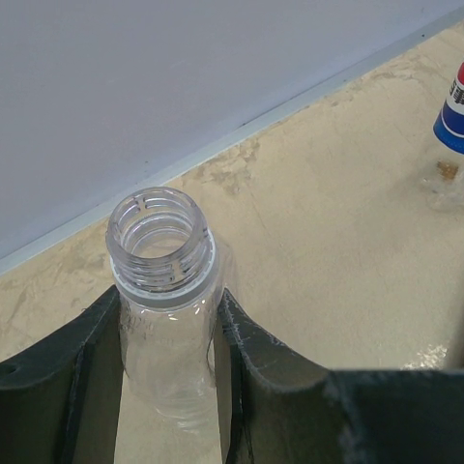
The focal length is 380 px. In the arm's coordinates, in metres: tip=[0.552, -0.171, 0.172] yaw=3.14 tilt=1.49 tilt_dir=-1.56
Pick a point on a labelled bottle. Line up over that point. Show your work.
Labelled bottle: pixel (457, 181)
Spot straight below the gripper: (169, 297)
Gap right in the image ≈ 0.215 m
Gap up in the image ≈ 0.158 m
Image right, in the arm's axes = (cos(yaw), sin(yaw)) = (cos(3.14), sin(3.14)) = (-1.000, 0.002)
Image up, in the arm's axes = (-sin(yaw), cos(yaw)) = (-0.002, -1.000)
Move = gap right * image right + gap up * image up = 0.215 * (-1.000, 0.002) + 0.158 * (-0.002, -1.000) = (-0.215, -0.158) m
Target = tip + move = (0.552, -0.171) + (-0.215, -0.158) = (0.337, -0.329) m
Length of the move = sqrt((-0.215)^2 + (-0.158)^2) = 0.267 m
Lined up before the move (within 0.02 m)? 0.267 >= 0.02, so no
